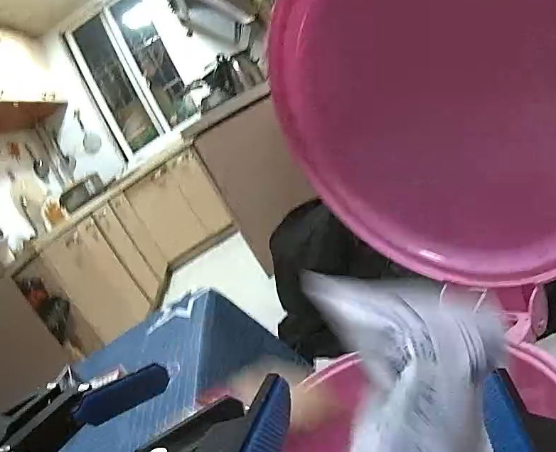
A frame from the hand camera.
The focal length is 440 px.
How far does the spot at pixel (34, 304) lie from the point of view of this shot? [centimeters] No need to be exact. ~157 cm.
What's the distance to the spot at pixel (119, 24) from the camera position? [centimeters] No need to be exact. ~325 cm.
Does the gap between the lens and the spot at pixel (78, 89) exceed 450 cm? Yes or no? No.
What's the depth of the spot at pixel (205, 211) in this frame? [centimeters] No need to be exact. ~318 cm.
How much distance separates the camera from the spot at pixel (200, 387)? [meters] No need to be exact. ~0.42 m.
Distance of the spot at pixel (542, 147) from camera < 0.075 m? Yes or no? No.
